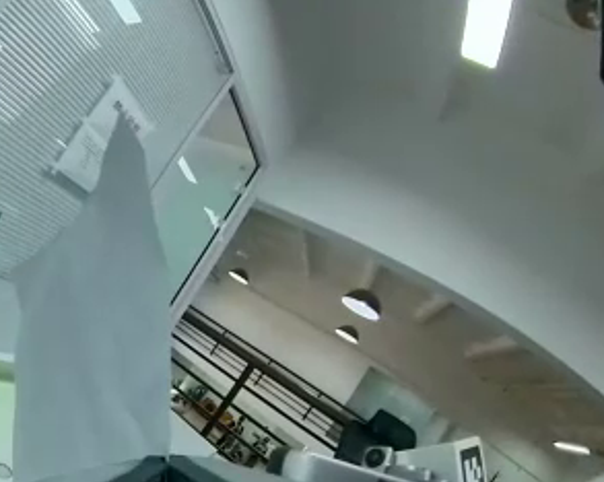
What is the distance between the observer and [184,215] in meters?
2.042

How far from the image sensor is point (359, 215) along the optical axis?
2.640 meters

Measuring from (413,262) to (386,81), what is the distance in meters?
1.560

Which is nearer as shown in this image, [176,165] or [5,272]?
[5,272]

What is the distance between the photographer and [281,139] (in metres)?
2.760

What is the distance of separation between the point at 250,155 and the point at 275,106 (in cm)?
43.3

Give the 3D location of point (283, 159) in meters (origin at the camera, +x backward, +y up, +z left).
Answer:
(-2.917, 0.737, 0.146)

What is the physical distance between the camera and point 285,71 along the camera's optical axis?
7.954 feet

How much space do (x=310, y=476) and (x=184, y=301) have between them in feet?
7.831

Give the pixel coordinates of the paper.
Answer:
(102, 328)

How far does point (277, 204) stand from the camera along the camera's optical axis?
8.912 ft

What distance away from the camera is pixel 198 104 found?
1.697 metres

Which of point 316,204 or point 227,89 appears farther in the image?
point 316,204

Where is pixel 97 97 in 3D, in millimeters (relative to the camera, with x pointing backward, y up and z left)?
(-1079, 647, 780)

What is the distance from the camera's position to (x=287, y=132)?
9.283 feet

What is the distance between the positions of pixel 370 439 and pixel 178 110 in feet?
7.093

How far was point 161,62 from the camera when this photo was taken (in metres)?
1.341

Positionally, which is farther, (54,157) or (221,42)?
(221,42)
